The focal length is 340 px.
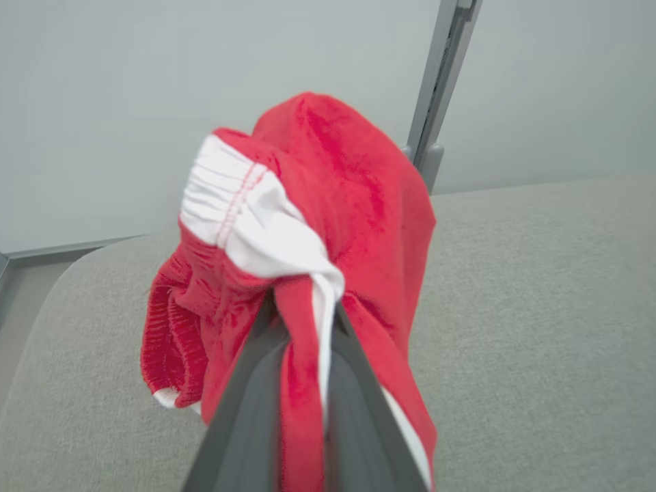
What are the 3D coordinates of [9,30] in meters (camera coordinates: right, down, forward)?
(-0.461, -0.315, 0.446)

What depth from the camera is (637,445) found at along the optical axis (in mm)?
243

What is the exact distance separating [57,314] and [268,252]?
0.38 metres

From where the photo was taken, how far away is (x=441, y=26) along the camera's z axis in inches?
22.67

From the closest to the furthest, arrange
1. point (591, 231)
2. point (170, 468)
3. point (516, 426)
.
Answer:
1. point (170, 468)
2. point (516, 426)
3. point (591, 231)

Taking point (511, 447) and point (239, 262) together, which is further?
point (511, 447)

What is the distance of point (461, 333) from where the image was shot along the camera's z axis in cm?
30.2

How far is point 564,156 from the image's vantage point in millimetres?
847

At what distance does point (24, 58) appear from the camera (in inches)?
18.77

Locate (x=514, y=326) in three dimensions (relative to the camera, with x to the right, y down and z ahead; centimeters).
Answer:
(16.8, 7.3, 30.6)

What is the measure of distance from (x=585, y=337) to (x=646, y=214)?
0.24 m

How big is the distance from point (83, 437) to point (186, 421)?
3.39 inches

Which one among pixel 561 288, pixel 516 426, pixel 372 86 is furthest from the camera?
pixel 372 86

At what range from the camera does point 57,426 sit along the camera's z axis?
9.97 inches

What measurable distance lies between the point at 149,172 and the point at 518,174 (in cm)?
86.3

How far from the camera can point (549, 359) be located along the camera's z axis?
11.24 inches

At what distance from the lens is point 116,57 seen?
0.51 meters

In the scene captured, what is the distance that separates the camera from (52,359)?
298 mm

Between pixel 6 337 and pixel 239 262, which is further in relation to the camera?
pixel 6 337

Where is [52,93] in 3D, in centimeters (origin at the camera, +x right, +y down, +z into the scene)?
(-45.2, -25.2, 52.2)

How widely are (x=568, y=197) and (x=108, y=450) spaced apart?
1.897 feet

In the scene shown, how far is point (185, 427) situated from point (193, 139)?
539 millimetres

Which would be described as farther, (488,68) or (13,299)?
(13,299)
